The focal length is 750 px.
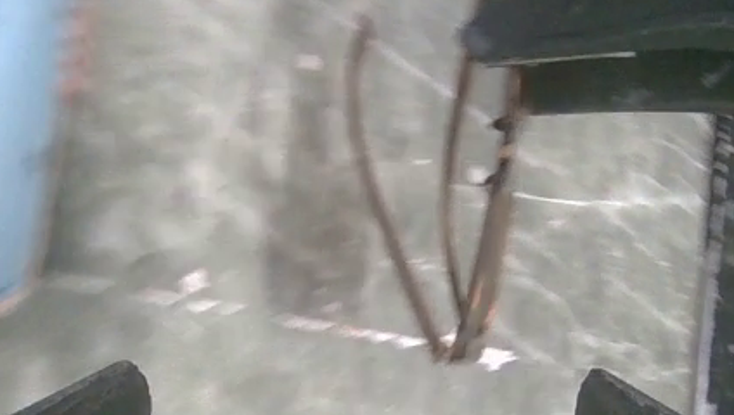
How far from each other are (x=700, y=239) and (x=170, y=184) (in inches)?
10.76

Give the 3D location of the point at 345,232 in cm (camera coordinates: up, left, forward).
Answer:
(-1.2, 0.9, 34.0)

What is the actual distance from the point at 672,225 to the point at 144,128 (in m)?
0.268

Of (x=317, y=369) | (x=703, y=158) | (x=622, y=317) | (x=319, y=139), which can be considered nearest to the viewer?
(x=317, y=369)

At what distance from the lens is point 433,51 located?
37.1 cm

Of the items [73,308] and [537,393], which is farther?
[537,393]

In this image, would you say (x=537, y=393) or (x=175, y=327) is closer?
(x=175, y=327)

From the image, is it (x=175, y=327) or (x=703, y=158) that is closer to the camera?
(x=175, y=327)

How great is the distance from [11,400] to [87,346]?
34mm

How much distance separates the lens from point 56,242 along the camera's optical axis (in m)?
0.304

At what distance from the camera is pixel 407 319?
0.340m

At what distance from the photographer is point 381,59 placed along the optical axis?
1.190 ft

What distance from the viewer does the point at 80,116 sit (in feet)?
1.043

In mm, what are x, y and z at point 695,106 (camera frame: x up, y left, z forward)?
(34, -112, 255)

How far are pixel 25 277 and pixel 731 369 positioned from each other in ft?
1.127

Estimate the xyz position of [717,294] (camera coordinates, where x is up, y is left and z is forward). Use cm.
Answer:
(-4.7, -18.8, 39.2)

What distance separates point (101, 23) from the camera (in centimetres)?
32.8

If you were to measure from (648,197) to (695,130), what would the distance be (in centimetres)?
5.1

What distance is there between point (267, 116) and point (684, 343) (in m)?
0.241

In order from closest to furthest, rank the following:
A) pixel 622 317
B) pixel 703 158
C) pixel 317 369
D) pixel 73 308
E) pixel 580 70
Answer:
pixel 580 70 < pixel 73 308 < pixel 317 369 < pixel 622 317 < pixel 703 158

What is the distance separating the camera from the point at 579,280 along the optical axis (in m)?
0.369

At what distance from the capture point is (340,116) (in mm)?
351

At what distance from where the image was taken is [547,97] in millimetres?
276
